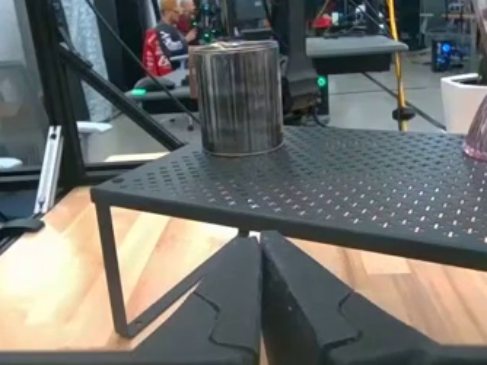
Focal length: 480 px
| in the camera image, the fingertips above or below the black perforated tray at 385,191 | below |
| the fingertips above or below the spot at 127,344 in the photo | above |
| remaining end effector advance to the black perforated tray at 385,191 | 18.1 centimeters |
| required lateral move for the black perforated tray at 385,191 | right |
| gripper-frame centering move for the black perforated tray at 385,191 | right by 9.7 centimeters, down by 6.2 centimeters |
